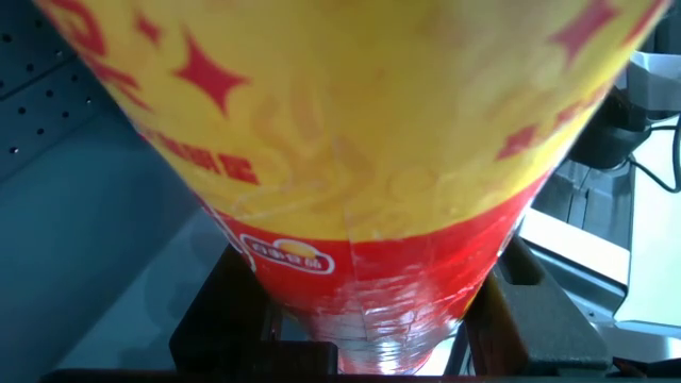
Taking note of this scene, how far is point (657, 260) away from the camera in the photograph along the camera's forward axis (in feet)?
1.261

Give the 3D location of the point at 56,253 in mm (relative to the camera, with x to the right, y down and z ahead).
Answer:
(-206, 41, 252)

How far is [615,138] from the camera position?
383mm

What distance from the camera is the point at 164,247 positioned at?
0.266 meters

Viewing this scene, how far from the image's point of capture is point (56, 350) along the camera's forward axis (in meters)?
0.223

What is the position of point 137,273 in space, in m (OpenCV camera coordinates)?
(-0.147, 0.056, 0.252)

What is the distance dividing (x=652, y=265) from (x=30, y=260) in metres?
0.581

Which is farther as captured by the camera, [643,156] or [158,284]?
[643,156]

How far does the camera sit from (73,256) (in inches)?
9.93

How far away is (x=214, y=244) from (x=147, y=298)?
0.060m

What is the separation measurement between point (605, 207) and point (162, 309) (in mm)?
478

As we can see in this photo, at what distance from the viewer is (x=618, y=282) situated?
1.194 ft

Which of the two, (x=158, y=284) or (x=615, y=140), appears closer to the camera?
(x=158, y=284)

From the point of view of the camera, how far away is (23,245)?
0.252m

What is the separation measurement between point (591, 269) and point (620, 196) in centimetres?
12.6

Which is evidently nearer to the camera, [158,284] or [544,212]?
[158,284]

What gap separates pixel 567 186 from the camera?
0.424m

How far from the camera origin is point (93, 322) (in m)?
0.232

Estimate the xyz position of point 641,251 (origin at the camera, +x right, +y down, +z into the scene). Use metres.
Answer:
(0.337, 0.061, 0.387)

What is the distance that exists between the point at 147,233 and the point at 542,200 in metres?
0.412

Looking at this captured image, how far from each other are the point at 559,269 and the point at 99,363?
0.416 m
